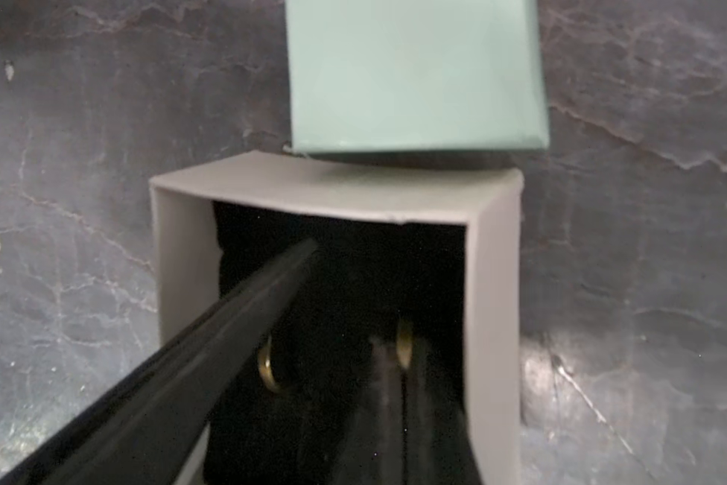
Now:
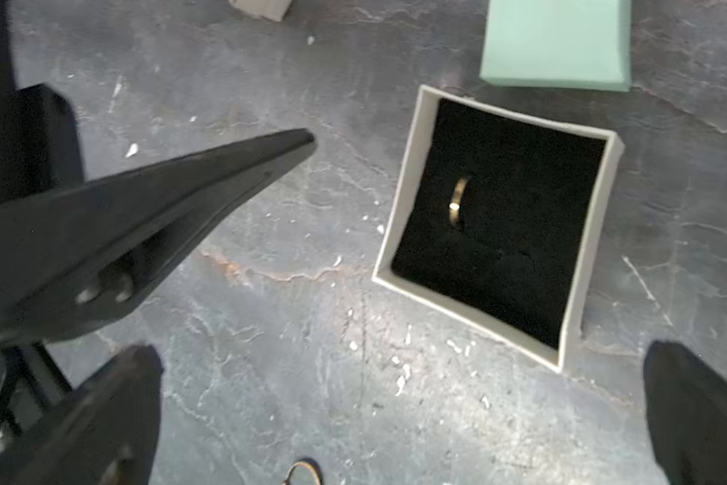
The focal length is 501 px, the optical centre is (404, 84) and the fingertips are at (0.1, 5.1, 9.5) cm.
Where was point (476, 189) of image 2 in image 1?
[297, 325]
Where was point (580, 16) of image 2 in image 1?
[453, 26]
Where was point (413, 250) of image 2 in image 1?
[232, 443]
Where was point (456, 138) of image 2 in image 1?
[260, 244]
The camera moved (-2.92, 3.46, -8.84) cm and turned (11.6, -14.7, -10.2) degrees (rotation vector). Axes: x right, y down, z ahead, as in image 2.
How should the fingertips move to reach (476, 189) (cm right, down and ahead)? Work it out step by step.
Same point in image 1: (297, 325)
Lens distortion: small
With the camera's turn undone = (297, 325) rotated by (-11.6, 14.7, 10.2) degrees = (368, 439)
Disparity in y = 439 - 189 = 250 px
Pixels from centre = 439 - 84 = 355 px
Depth = (focal length · move down - pixels from centre · move ahead) / disparity = (501 · 3.46 - 355 · (-8.84)) / 250 = (1733.46 - (-3138.2)) / 250 = 4871.66 / 250 = 19.5 cm
Right of the camera ≈ 2.8 cm
Down from the camera ≈ 3.8 cm
Offset = (right, down, depth) - fingertips = (2.8, 3.8, 19.5) - (0.1, 5.1, 9.5) = (2.7, -1.3, 10.0) cm
Between the fingers? no
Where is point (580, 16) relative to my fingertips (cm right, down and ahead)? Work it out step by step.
Same point in image 1: (453, 26)
Lens distortion: small
With the camera's turn undone = (453, 26) rotated by (-11.6, 14.7, 10.2) degrees = (590, 150)
Disparity in y = 150 - 16 = 134 px
Pixels from centre = 150 - 84 = 66 px
Depth = (focal length · move down - pixels from centre · move ahead) / disparity = (501 · 3.46 - 66 · (-8.84)) / 134 = (1733.46 - (-583.44)) / 134 = 2316.9 / 134 = 17.3 cm
Right of the camera = (x - centre x) · depth / focal length = (580 - 404) · 17.3 / 501 = 6.1 cm
Down from the camera = (y - centre y) · depth / focal length = (16 - 84) · 17.3 / 501 = -2.3 cm
Offset = (right, down, depth) - fingertips = (6.1, -2.3, 17.3) - (0.1, 5.1, 9.5) = (6.0, -7.4, 7.8) cm
Between the fingers? no
